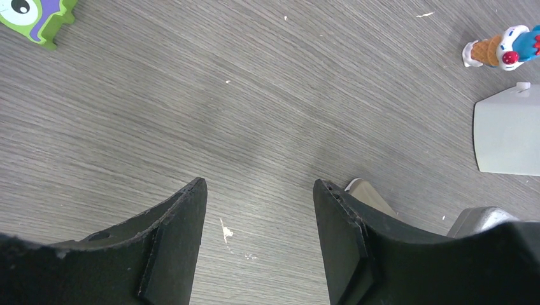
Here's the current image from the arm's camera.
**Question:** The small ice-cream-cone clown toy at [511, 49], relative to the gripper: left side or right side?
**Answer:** The small ice-cream-cone clown toy at [511, 49]? right.

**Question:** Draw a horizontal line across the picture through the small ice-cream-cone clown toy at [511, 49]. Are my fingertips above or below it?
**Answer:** In the picture, the fingertips are below the small ice-cream-cone clown toy at [511, 49].

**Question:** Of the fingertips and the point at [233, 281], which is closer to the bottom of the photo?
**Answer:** The point at [233, 281] is nearer the bottom of the photo than the fingertips.

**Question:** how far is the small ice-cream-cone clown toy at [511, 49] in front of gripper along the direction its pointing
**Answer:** Around 16.1 centimeters forward.

